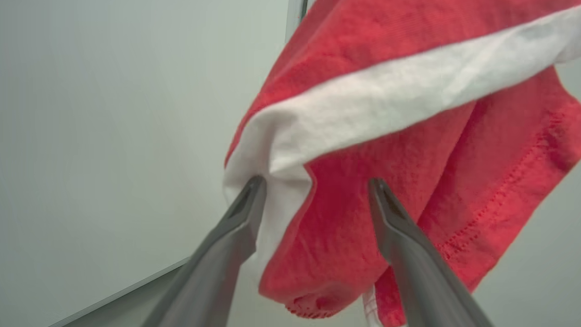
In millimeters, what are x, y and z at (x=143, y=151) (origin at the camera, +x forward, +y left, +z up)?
(510, 285, 24)

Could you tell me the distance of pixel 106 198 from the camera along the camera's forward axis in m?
0.495

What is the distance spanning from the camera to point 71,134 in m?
0.416

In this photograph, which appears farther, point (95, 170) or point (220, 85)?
point (220, 85)

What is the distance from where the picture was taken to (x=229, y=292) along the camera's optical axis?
0.076 metres

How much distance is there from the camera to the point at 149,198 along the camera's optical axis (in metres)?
0.556

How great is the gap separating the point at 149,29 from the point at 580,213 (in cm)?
84.6

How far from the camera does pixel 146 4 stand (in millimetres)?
417

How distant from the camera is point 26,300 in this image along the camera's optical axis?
1.487 ft

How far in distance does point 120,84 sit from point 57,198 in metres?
0.219

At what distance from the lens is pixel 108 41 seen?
0.402 metres

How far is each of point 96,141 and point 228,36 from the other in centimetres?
32.0

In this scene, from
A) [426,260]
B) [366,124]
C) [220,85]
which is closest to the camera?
[426,260]

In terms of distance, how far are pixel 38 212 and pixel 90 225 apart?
0.284ft

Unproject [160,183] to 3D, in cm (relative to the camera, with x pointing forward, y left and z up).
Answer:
(56.2, 27.9, -4.2)

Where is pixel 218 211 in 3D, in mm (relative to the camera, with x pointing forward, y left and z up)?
(714, 197, -133)

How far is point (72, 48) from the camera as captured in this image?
375 millimetres

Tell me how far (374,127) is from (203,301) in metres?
0.074

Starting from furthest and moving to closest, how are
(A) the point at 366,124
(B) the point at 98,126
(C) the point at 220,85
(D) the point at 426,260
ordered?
(C) the point at 220,85 → (B) the point at 98,126 → (A) the point at 366,124 → (D) the point at 426,260

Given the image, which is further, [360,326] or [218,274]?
[360,326]

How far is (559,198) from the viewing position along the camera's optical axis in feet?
1.438

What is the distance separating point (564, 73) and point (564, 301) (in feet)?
1.504

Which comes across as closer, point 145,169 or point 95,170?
point 95,170
